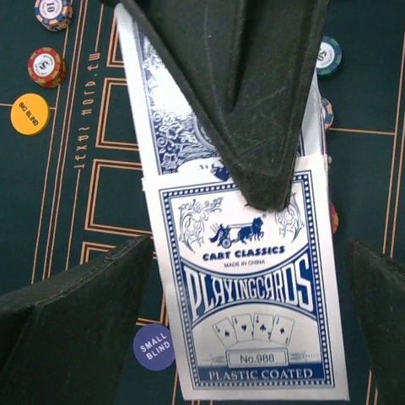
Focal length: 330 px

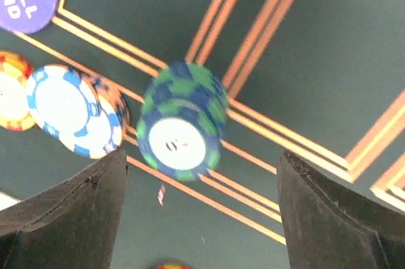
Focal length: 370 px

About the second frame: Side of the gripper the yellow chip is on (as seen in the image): left
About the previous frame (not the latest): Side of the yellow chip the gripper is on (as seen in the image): right
